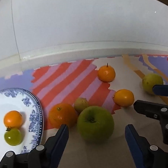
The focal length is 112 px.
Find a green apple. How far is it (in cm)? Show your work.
Position in the image: (95, 123)
Edges: (76, 124), (114, 124)
Size in the image = 114 - 76 = 38 px
Real size ≈ 4.8 cm
Distance = focal length · real size / size in the image = 112 · 4.8 / 38 = 14.1 cm
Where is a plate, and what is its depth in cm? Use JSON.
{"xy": [35, 105], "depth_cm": 18.0}
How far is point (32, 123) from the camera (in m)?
0.154
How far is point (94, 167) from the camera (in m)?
0.127
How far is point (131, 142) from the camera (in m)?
0.087
